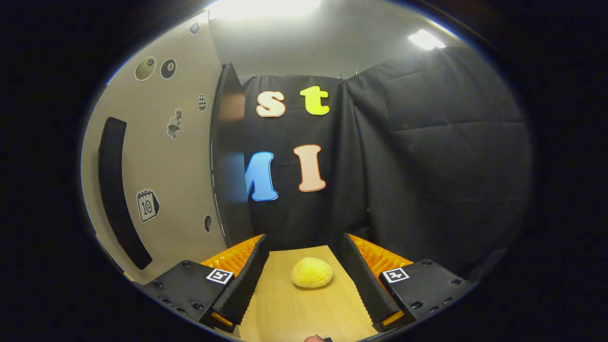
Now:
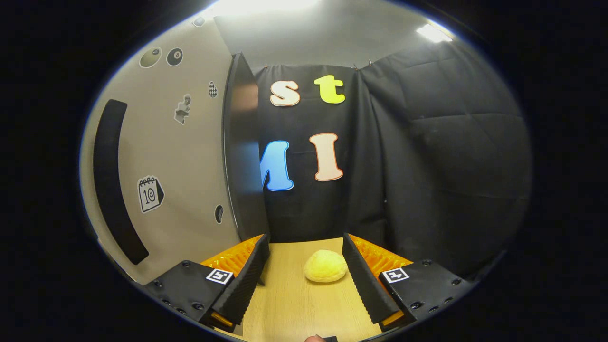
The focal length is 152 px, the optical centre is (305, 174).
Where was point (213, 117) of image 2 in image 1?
[201, 130]
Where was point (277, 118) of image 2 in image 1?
[262, 129]
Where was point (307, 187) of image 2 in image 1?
[290, 198]
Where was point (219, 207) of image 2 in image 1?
[208, 217]
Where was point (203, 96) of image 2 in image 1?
[193, 109]
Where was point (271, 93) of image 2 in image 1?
[258, 103]
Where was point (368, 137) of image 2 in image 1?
[350, 148]
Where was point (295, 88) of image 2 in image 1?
[281, 99]
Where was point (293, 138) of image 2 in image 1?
[277, 150]
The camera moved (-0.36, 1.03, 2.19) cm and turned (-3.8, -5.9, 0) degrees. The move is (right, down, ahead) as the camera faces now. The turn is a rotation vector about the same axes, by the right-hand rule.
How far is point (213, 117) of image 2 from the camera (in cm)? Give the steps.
Same point in image 1: (201, 130)
Lens distortion: too large to triangulate
Depth by eye ≈ 26.5 cm
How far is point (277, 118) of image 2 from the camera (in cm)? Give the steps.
Same point in image 1: (262, 129)
Lens distortion: too large to triangulate
Depth by eye ≈ 83.2 cm
